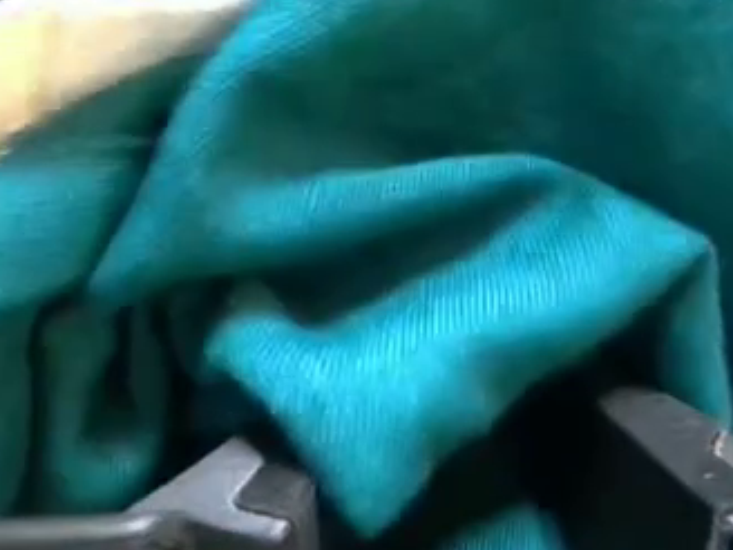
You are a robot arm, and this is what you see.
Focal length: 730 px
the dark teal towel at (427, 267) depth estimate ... 9.6 cm
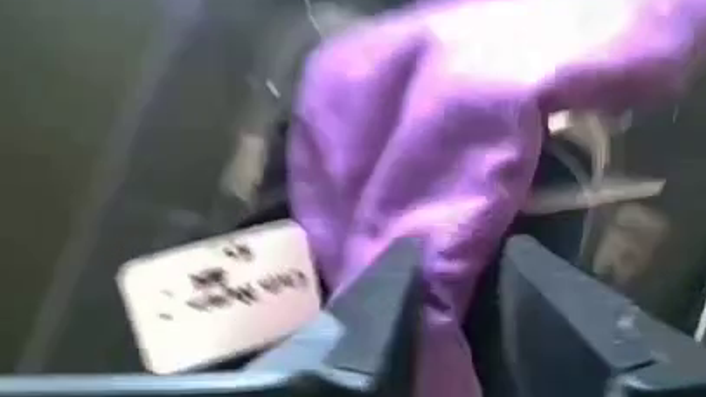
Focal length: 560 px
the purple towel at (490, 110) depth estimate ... 11.1 cm
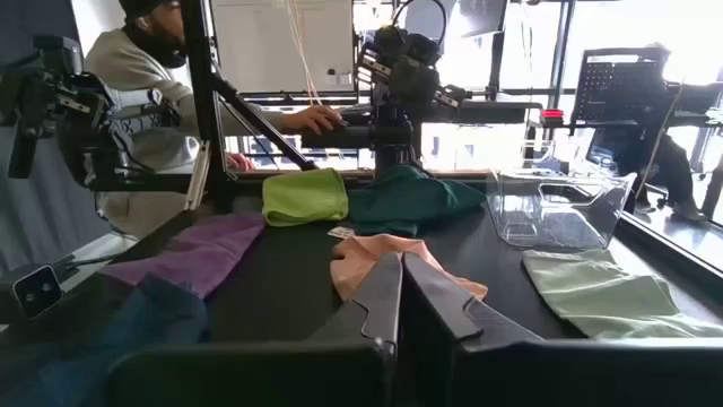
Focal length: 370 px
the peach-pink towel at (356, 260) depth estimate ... 42.0 cm
